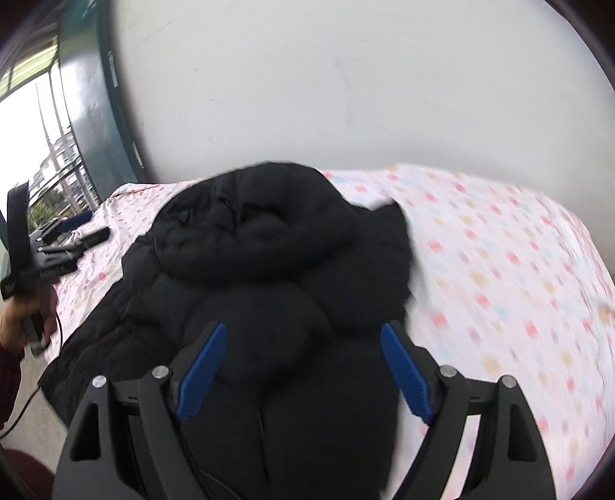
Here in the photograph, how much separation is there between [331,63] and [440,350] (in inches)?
27.04

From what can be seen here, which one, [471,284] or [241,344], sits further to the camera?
[471,284]

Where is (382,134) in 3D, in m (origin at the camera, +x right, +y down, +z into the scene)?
(0.215, -0.333, 0.580)

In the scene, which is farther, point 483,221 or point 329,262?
point 483,221

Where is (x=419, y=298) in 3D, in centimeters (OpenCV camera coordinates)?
(15.6, 6.1, 29.5)

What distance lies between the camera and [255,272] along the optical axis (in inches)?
9.60

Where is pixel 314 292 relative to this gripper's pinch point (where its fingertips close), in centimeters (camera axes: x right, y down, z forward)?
(0.9, 0.6, 12.8)

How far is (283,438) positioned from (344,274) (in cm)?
19.0

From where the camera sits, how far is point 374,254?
0.299 m

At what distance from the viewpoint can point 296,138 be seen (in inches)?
25.75

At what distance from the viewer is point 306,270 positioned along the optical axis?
0.268m

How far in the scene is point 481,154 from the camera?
0.505m

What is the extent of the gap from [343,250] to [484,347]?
0.754 ft

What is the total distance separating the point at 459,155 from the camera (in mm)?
536

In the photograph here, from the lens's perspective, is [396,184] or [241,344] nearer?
[241,344]

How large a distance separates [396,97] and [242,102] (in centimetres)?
45.9

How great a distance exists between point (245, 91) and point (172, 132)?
14.35 inches

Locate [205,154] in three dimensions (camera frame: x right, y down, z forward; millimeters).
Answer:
(-369, -366, 760)

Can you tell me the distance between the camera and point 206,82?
1.905 ft

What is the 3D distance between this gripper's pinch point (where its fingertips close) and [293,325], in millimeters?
97

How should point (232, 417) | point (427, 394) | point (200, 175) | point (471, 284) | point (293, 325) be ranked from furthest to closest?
point (200, 175) > point (471, 284) > point (293, 325) > point (232, 417) > point (427, 394)

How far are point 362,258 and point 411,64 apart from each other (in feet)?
1.836

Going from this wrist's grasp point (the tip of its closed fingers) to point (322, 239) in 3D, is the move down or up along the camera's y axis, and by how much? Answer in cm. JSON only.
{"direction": "up", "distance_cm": 5.3}

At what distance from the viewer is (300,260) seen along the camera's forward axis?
0.260m

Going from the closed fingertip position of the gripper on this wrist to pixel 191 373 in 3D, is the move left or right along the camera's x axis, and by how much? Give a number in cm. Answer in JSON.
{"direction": "left", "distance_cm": 4.3}

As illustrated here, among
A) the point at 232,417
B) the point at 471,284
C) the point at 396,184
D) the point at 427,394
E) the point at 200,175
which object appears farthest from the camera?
the point at 200,175

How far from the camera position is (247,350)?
18.8cm
